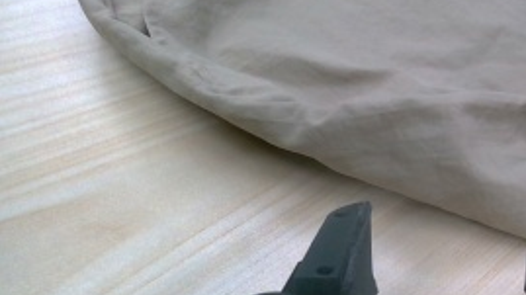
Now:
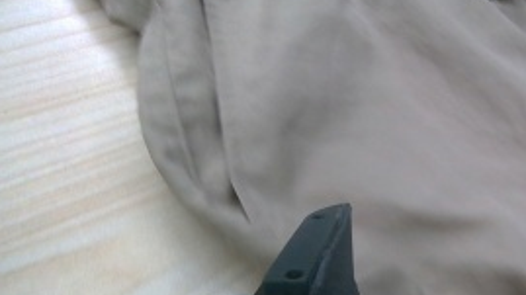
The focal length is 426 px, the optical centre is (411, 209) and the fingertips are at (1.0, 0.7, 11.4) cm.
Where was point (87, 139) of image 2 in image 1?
[64, 98]
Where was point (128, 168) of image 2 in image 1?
[108, 127]
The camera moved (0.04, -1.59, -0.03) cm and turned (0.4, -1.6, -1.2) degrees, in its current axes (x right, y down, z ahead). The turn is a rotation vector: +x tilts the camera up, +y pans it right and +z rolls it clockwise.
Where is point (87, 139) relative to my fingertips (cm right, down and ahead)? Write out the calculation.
In image 1: (64, 98)
Lens distortion: small
With the camera's turn undone = (64, 98) rotated by (-0.4, 1.6, 1.2) degrees = (86, 97)
Disparity in y = 97 − 139 = -42 px
Pixels from centre = 97 − 209 = -112 px
Depth = (focal length × move down − pixels from centre × move ahead) / disparity = (426 × (-1.59) − (-112) × (-0.03)) / (-42) = (-677.34 − 3.36) / (-42) = -680.7 / (-42) = 16.2 cm
Right of the camera ≈ -12.5 cm
Down from the camera ≈ -2.7 cm
Offset = (right, down, depth) − fingertips = (-12.5, -2.7, 16.2) − (1.0, 0.7, 11.4) = (-13.5, -3.4, 4.8) cm
Would closing now pinch that exact spot? no
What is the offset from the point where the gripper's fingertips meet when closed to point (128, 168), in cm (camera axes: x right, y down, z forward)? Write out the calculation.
In image 1: (108, 127)
Lens distortion: small
With the camera's turn undone = (108, 127) rotated by (-0.4, 1.6, 1.2) degrees = (128, 126)
Disparity in y = 126 − 168 = -42 px
Pixels from centre = 126 − 209 = -83 px
Depth = (focal length × move down − pixels from centre × move ahead) / disparity = (426 × (-1.59) − (-83) × (-0.03)) / (-42) = (-677.34 − 2.49) / (-42) = -679.83 / (-42) = 16.2 cm
Right of the camera = (x − centre x) × depth / focal length = (128 − 411) × 16.2 / 426 = -10.8 cm
Down from the camera = (y − centre y) × depth / focal length = (168 − 209) × 16.2 / 426 = -1.6 cm
Offset = (right, down, depth) − fingertips = (-10.8, -1.6, 16.2) − (1.0, 0.7, 11.4) = (-11.8, -2.3, 4.8) cm
Would closing now pinch that exact spot? no
